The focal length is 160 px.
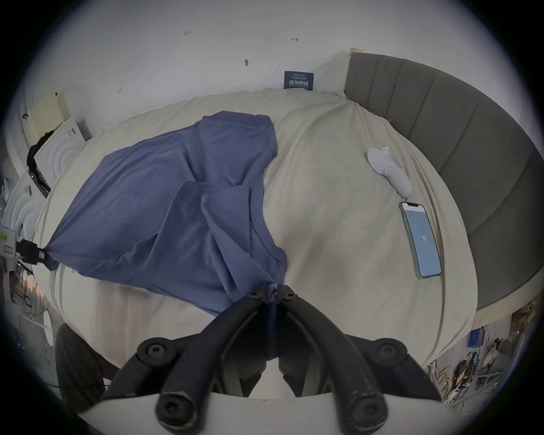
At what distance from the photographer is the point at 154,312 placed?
0.146m

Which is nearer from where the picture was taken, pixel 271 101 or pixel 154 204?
pixel 154 204

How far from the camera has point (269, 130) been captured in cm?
33.1

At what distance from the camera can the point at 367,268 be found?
0.179 metres

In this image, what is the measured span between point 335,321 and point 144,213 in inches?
12.74

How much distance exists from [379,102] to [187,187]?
692mm

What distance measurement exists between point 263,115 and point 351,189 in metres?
0.299

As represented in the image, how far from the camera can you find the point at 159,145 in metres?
0.311

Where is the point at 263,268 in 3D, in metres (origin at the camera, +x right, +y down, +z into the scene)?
(-0.009, 0.057, 0.176)

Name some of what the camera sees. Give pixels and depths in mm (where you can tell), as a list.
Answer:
- phone [420, 240]
- grey padded headboard [459, 123]
- neckline [258, 223]: 211 mm

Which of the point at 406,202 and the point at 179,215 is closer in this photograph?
the point at 179,215

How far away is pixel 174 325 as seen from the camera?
141 millimetres

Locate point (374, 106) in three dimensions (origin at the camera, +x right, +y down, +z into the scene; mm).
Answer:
(407, -440, 449)

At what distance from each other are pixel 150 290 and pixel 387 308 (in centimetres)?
30.7

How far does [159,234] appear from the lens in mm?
185

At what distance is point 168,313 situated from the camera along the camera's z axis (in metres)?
0.148

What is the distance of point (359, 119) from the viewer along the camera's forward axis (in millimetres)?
414
